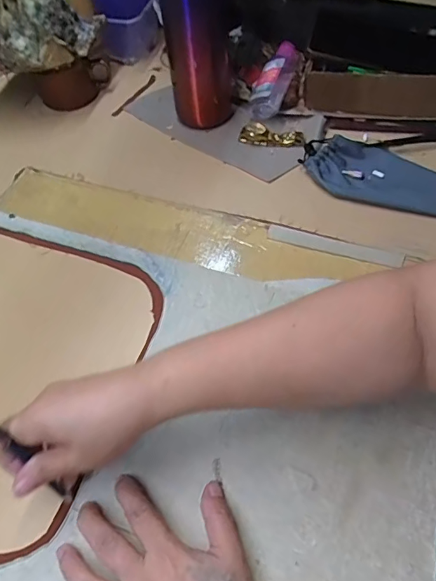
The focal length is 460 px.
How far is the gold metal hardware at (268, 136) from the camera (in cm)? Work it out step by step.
Endpoints: (240, 130), (305, 142)
Actual size ~ 8.1 cm
Apparent size = sqrt((305 - 240)**2 + (142 - 130)**2) = 66 px
Depth = focal length * actual size / apparent size = 460 * 8.1 / 66 = 56.5 cm
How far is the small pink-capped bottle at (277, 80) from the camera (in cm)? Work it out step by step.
Endpoints: (290, 42), (256, 119)
Actual size ~ 10.8 cm
Apparent size = sqrt((290 - 256)**2 + (119 - 42)**2) = 84 px
Depth = focal length * actual size / apparent size = 460 * 10.8 / 84 = 59.1 cm
